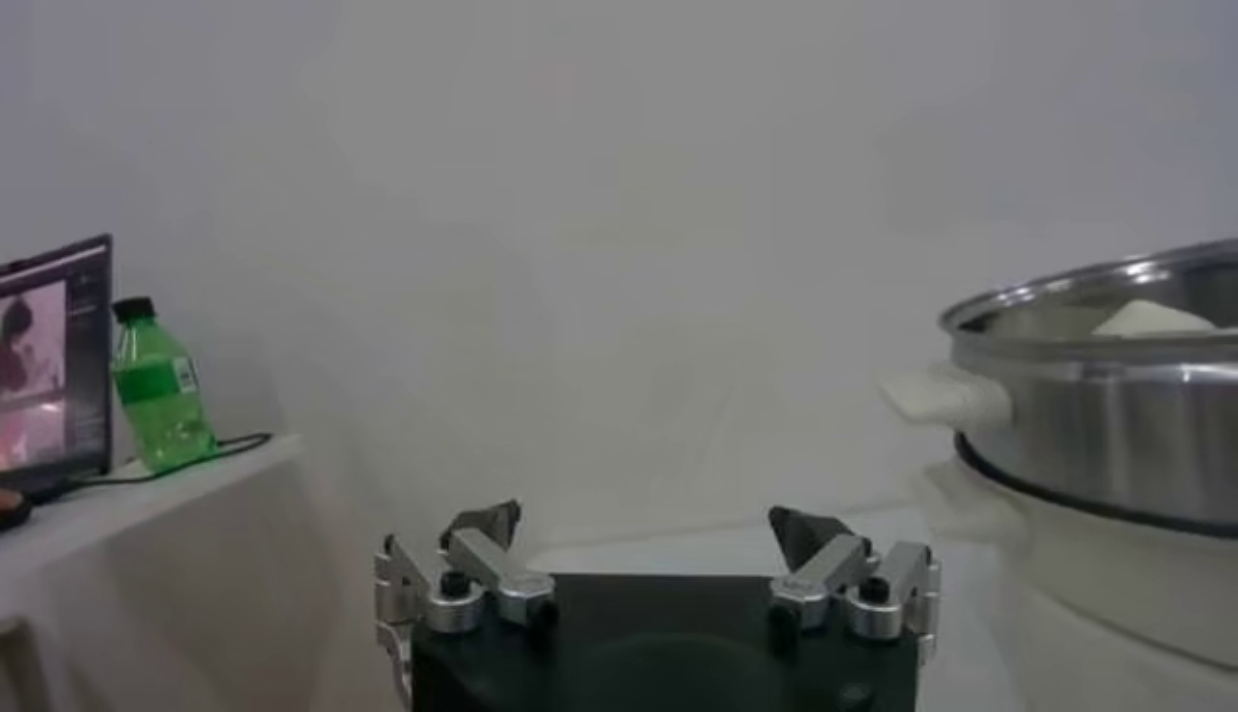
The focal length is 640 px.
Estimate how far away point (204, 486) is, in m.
0.549
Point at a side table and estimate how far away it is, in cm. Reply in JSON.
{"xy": [136, 504], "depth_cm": 49.9}
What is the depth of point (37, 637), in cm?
106.0
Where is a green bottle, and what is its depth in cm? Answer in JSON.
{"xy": [161, 387], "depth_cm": 59.0}
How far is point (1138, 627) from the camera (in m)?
0.261
